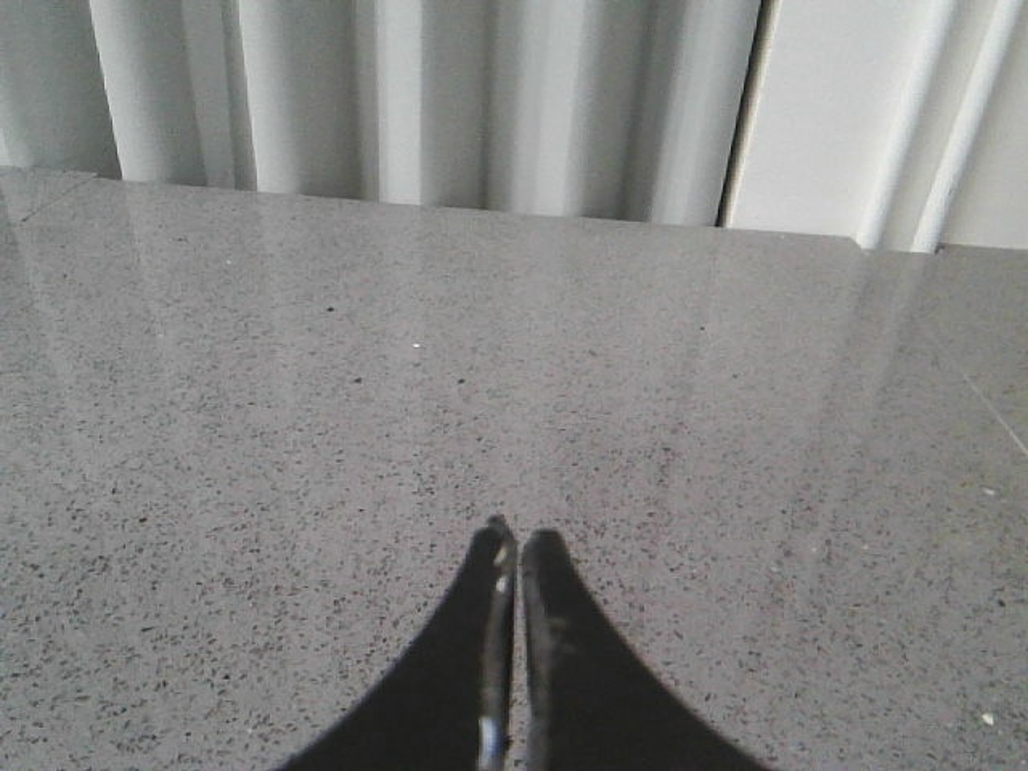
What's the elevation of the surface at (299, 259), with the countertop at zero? 0.0 inches
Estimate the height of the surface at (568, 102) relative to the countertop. 3.9 inches
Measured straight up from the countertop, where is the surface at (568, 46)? 5.6 inches
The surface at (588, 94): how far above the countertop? 4.2 inches
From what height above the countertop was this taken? 9.9 inches
